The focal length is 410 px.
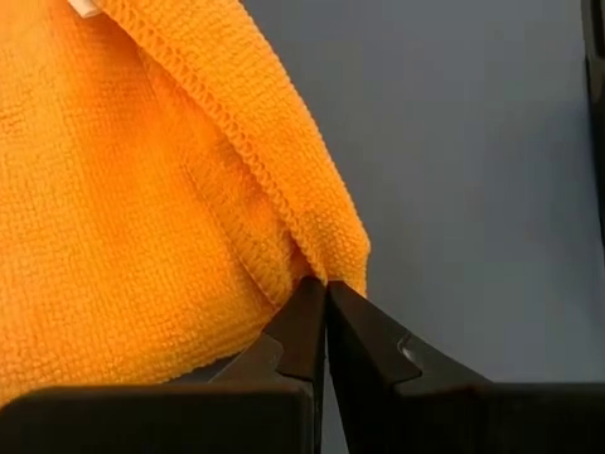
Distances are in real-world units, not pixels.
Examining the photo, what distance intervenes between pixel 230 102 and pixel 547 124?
0.417ft

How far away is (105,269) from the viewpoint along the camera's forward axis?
91 mm

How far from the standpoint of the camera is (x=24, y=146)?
91 mm

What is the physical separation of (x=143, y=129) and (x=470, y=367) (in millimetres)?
114

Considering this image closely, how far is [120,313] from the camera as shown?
0.090m

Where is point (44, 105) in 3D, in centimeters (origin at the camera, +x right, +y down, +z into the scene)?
(-6.1, -2.9, 9.4)

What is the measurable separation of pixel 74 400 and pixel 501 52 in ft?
0.582

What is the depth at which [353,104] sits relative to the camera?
131 mm

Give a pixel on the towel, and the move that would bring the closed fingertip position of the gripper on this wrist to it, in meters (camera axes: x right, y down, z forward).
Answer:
(68, 189), offset (-0.060, -0.029, -0.018)

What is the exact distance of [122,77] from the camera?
10.0 cm

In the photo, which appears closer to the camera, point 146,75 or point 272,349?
point 272,349

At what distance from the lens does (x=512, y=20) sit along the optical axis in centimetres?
16.6

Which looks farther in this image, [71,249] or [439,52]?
[439,52]

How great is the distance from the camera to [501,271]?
0.440 feet

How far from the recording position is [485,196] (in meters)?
0.139

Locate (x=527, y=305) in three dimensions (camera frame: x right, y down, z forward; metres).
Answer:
(0.073, 0.026, 0.134)

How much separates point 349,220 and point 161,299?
0.161 ft

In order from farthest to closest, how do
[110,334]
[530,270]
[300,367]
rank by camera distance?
1. [530,270]
2. [110,334]
3. [300,367]
